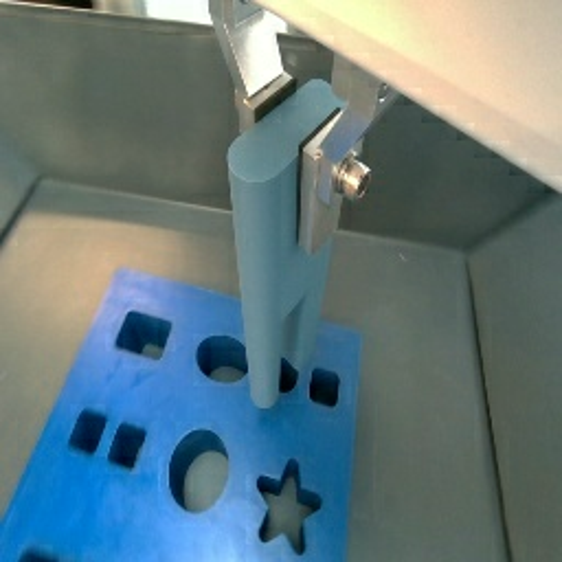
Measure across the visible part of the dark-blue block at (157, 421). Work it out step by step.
Real span ≈ 23.0 cm
Edges: (51, 414), (353, 436)
Apparent span = √((353 − 51)² + (436 − 414)²) = 303 px
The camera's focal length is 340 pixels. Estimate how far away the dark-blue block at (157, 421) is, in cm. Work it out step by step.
Distance from the camera = focal length × real span / apparent span = 340 × 23.0 / 303 = 25.8 cm
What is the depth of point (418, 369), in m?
0.333
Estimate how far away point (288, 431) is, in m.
0.258
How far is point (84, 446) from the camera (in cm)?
26.6
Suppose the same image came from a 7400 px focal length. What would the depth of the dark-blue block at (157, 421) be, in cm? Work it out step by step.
Distance from the camera = focal length × real span / apparent span = 7400 × 23.0 / 303 = 561.7 cm
